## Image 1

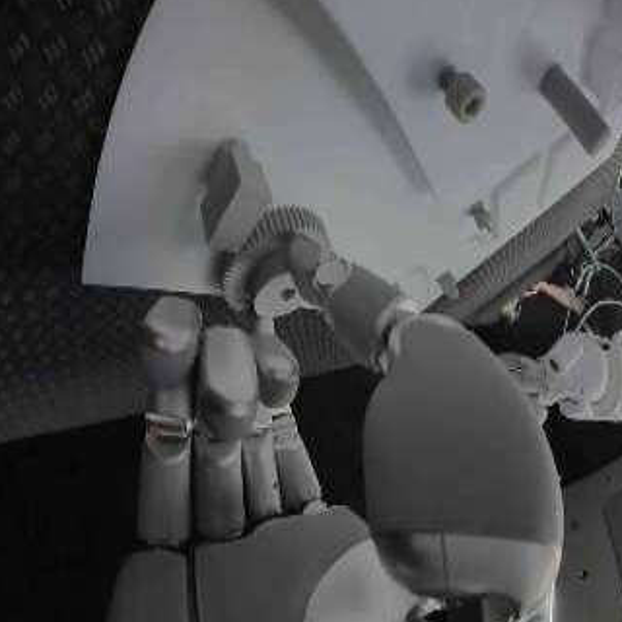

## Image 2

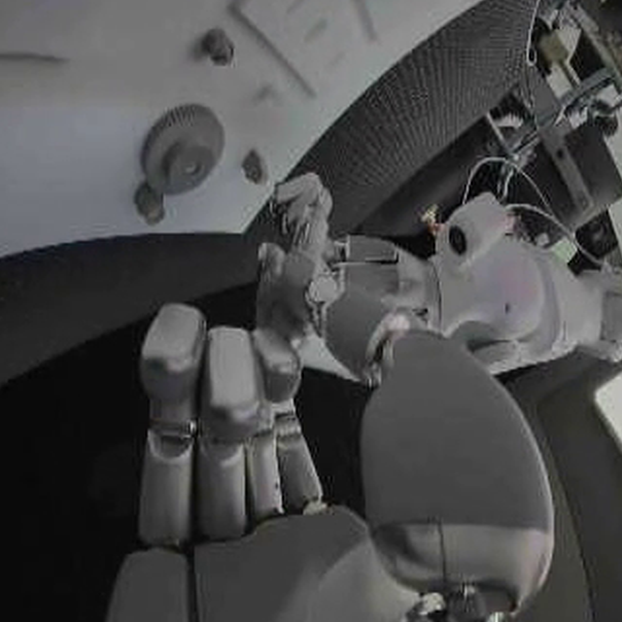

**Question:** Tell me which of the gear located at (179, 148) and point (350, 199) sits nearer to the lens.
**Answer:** the gear located at (179, 148)

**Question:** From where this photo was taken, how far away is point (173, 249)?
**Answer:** roughly 10.3 inches

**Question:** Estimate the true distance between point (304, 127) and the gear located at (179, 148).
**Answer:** roughly 5.3 inches

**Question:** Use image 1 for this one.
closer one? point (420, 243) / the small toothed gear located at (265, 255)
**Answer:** the small toothed gear located at (265, 255)

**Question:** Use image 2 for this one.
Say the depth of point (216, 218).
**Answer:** roughly 10.9 inches

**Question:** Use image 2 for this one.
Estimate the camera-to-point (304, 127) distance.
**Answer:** roughly 9.6 inches

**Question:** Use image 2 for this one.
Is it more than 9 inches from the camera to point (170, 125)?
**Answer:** no

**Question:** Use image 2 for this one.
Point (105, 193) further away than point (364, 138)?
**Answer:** no

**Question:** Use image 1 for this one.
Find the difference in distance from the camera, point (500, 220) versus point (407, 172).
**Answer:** roughly 3.3 inches

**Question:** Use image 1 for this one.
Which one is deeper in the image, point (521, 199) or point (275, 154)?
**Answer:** point (521, 199)

